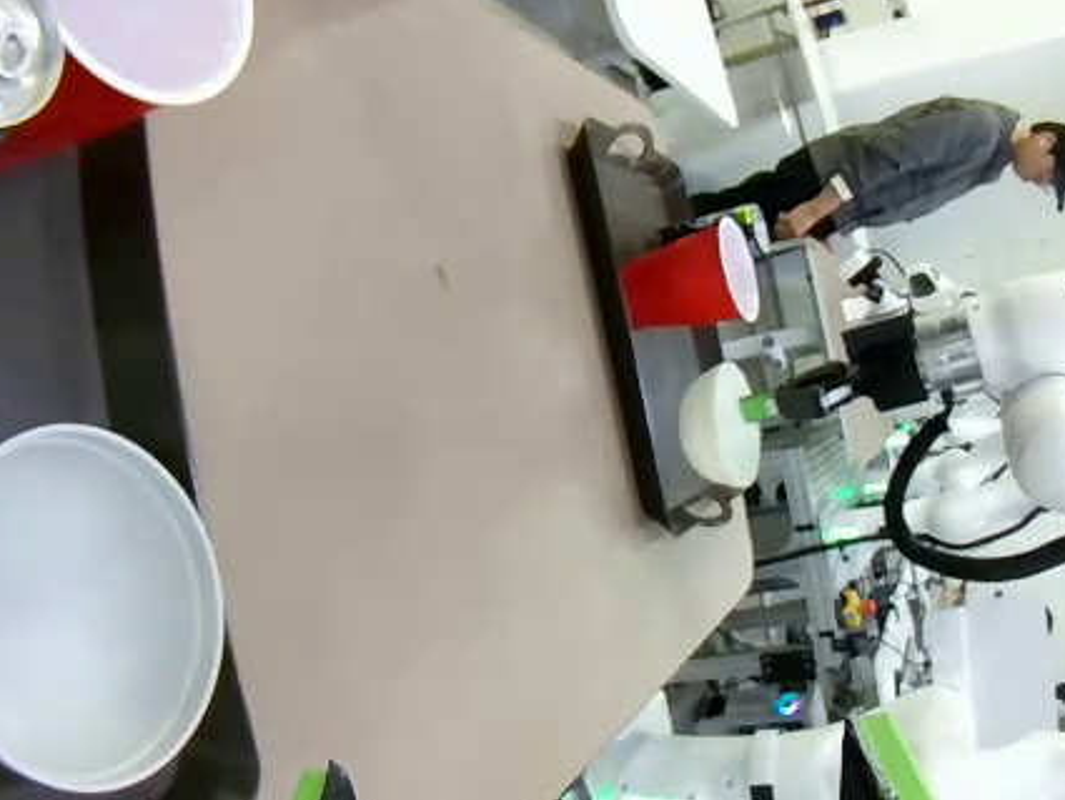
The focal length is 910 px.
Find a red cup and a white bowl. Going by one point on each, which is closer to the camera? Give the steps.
Red cup: at (690, 284), depth: about 81.3 cm
White bowl: at (71, 610), depth: about 29.4 cm
Depths: 29.4 < 81.3
Answer: white bowl
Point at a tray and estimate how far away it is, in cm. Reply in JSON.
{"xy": [3, 312], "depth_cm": 29.8}
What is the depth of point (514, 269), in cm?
69.3
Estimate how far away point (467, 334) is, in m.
0.618
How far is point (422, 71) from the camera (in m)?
0.619
